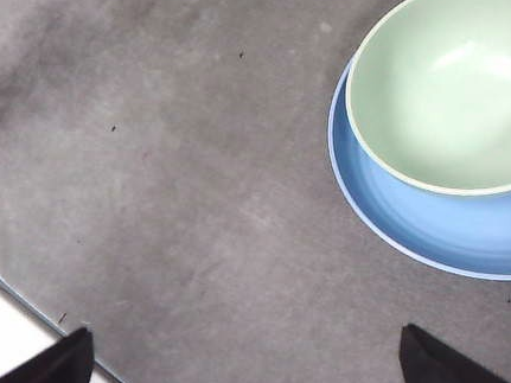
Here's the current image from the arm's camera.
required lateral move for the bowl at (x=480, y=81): right
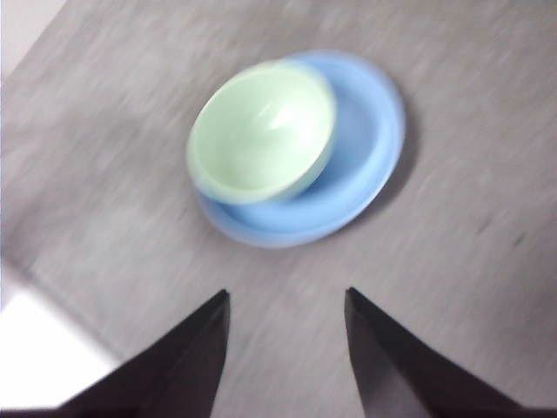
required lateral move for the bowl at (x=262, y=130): left
